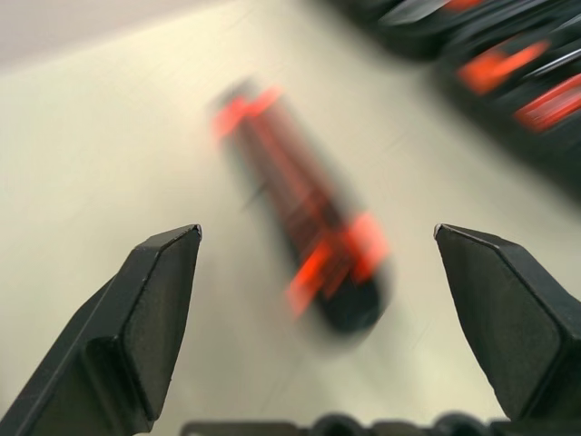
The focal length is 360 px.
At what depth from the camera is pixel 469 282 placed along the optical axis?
8.5cm

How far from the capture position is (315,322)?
13.8cm

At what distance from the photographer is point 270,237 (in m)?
0.15

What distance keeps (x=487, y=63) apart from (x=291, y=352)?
7.30 inches

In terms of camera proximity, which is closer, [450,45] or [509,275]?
[509,275]

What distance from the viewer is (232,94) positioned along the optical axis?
7.96 inches

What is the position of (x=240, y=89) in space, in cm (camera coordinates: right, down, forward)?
(-2.9, -7.4, 20.5)

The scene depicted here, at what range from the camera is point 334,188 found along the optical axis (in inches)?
6.72

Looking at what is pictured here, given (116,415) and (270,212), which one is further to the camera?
(270,212)

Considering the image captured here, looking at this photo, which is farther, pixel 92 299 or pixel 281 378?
pixel 281 378

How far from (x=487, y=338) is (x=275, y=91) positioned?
0.17 meters

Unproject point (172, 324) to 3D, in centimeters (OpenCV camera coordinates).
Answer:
(-2.6, 2.3, 7.7)

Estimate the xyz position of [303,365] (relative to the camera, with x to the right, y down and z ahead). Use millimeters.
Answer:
(5, 54, 130)

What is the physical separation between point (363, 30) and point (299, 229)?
15.5cm

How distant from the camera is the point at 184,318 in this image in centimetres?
8.8

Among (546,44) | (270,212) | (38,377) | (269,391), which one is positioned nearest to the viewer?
(38,377)

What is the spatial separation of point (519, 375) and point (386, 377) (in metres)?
0.07

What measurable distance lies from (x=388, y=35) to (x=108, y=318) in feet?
0.74

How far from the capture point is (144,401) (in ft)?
0.21

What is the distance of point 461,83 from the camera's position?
7.81 inches

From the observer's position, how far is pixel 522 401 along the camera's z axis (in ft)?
0.22

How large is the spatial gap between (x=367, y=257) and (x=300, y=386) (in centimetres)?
5.5

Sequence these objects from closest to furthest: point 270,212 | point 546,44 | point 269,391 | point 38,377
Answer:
point 38,377 < point 269,391 < point 270,212 < point 546,44
